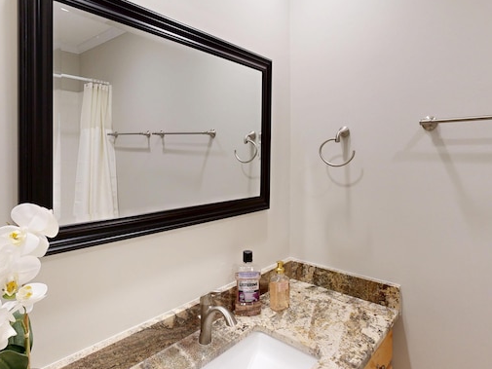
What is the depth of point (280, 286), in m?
1.25
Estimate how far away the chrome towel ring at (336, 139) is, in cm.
136.4
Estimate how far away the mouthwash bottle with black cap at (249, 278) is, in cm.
119.6
